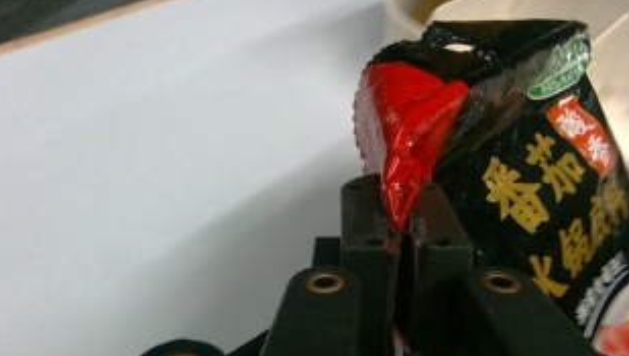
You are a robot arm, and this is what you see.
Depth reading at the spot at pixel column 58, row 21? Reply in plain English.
It's 135.5 centimetres away.
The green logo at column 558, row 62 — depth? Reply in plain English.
It's roughly 14.0 centimetres from the lens.
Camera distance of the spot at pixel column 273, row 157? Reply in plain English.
The depth is 25.1 centimetres.
